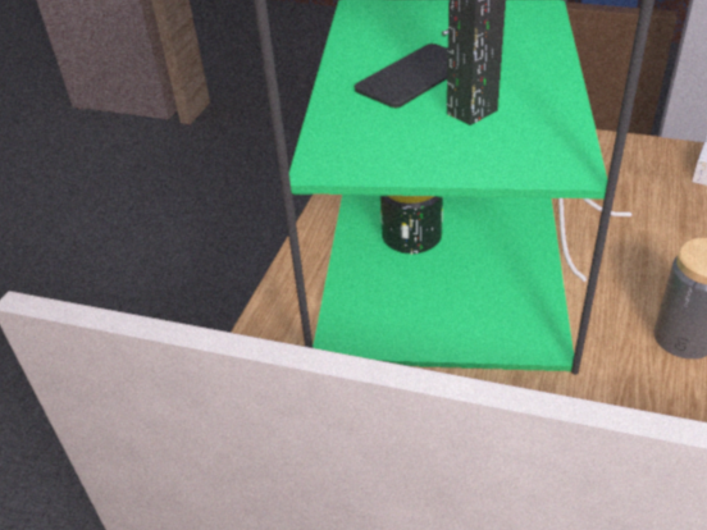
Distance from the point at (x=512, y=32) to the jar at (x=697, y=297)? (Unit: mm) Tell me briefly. ~414 millimetres
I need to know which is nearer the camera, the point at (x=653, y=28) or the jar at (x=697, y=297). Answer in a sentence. It's the jar at (x=697, y=297).
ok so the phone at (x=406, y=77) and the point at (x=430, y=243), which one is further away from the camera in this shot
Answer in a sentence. It's the point at (x=430, y=243).
